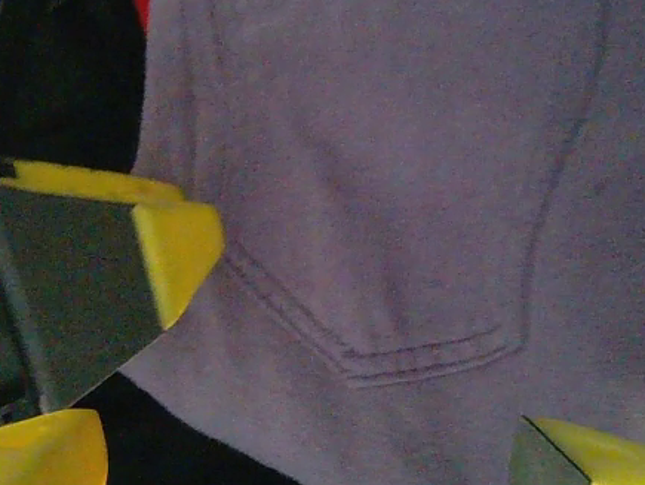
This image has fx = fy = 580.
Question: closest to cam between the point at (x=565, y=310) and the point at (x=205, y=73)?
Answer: The point at (x=565, y=310)

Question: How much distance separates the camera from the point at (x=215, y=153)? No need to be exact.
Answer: 20 cm

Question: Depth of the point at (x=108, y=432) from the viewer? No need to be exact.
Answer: 23 cm

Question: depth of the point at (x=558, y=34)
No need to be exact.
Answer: 14 cm

